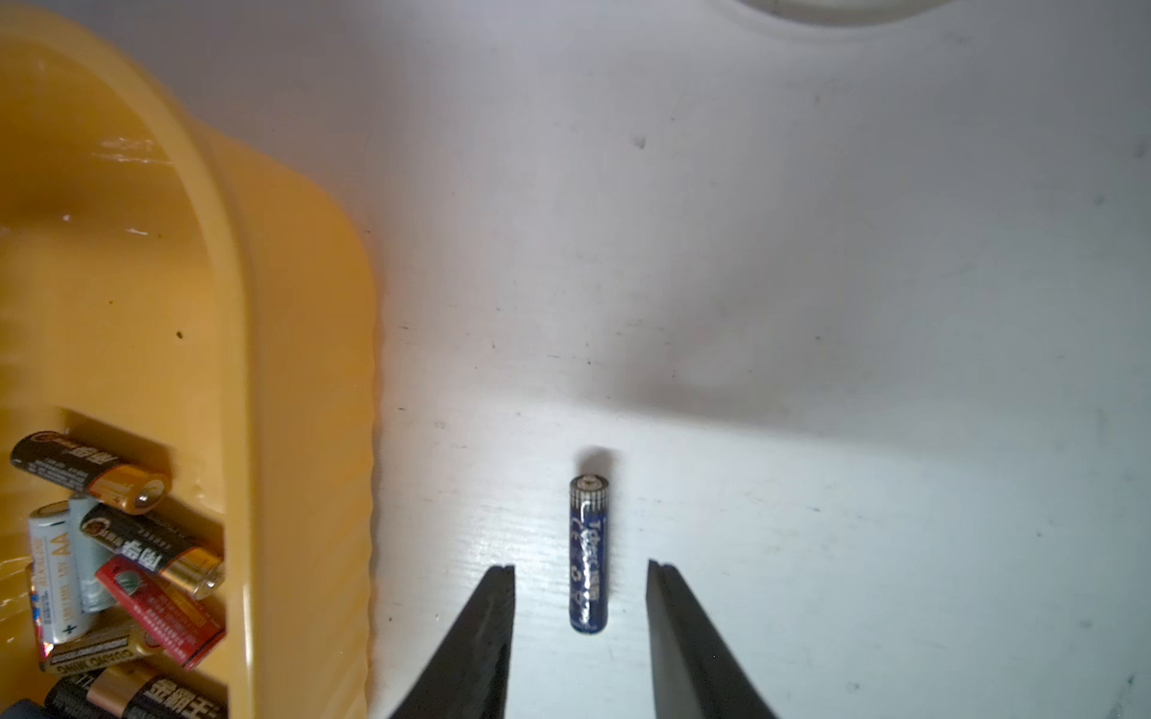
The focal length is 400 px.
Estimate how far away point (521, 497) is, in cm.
14.2
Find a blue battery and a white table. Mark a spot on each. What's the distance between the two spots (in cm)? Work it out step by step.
Blue battery: pixel (587, 555), depth: about 13.0 cm
White table: pixel (810, 311), depth: about 12.6 cm
Difference across the image: about 10.0 cm
Depth difference = 13.0 - 12.6 = 0.4 cm
Total distance = sqrt(difference across the image^2 + depth difference^2) = sqrt(10.0^2 + 0.4^2) = 10.0 cm
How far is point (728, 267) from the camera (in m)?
0.126
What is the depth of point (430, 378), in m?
0.139
